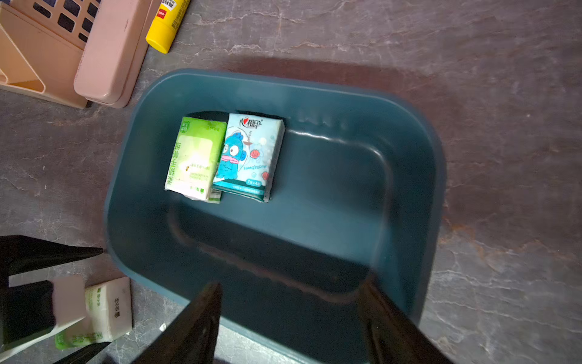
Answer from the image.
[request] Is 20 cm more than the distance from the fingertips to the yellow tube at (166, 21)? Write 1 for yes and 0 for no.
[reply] 0
